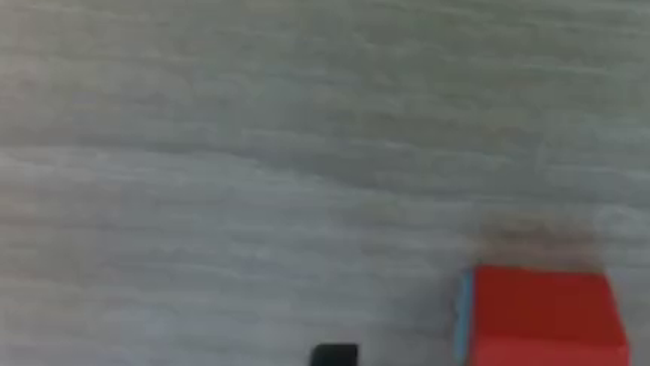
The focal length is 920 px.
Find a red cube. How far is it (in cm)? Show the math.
Location: (548, 341)
Endpoints: (470, 335), (625, 335)
Apparent size = 625 − 470 = 155 px
Real size ≈ 2.6 cm
Distance = focal length × real size / apparent size = 920 × 2.6 / 155 = 15.4 cm
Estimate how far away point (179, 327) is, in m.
0.182
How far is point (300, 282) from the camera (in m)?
0.179
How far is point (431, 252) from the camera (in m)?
0.177
